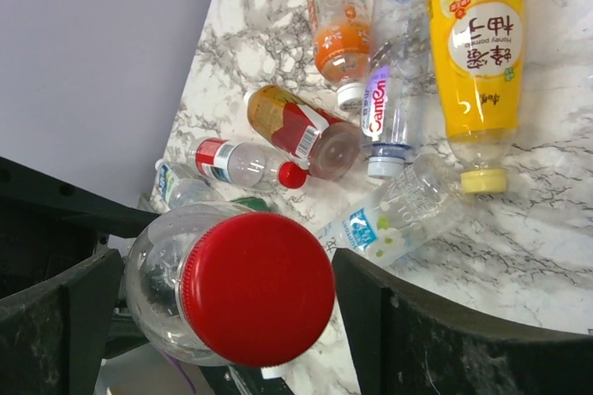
**Question:** Suppose this photo were printed on window glass so it reads correctly from indoors. Seen from outdoors, is the red cap seen at (258, 282) to the right or left of the yellow bottle seen at (477, 26)?
**Answer:** right

**Question:** Which of the red cap seen at (258, 282) or the yellow bottle seen at (477, 26) does not have the other one to its right, from the camera's view?
**Answer:** the yellow bottle

**Question:** If the two were slid sideways, each keeping its distance from the camera, until they overlapped in the picture, which of the yellow bottle seen at (477, 26) or the red cap seen at (258, 282) would be on top?
**Answer:** the red cap

**Question:** If you index the photo as a matrix with rows counted from the top, does the red cap seen at (258, 282) sit in an earlier row than the yellow bottle seen at (477, 26)?
**Answer:** no

**Question:** If a loop walks image rows from top to bottom, which of the red cap seen at (258, 282) or the yellow bottle seen at (477, 26) does it hit last?
**Answer:** the red cap

